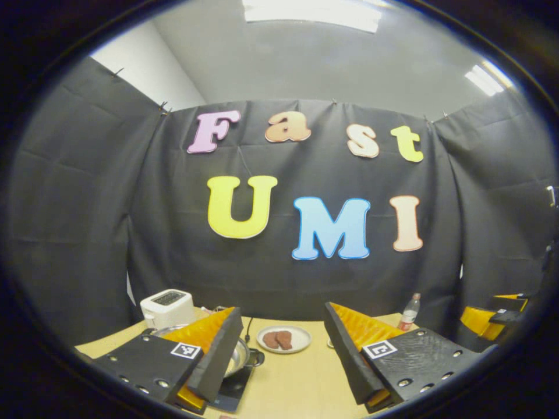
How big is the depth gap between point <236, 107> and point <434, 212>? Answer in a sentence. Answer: Point <236, 107> sits 151 mm further back.
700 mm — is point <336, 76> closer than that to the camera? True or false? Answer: False.
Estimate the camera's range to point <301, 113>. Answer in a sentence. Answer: It's roughly 819 mm from the lens.
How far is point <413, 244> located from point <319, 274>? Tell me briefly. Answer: Looks like 488 mm.
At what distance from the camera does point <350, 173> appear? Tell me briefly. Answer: Around 776 mm.
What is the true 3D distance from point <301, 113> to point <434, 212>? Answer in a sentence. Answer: I get 882 mm.
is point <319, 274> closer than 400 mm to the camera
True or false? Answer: False.
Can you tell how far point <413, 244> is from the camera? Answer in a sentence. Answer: I'd estimate 713 mm.
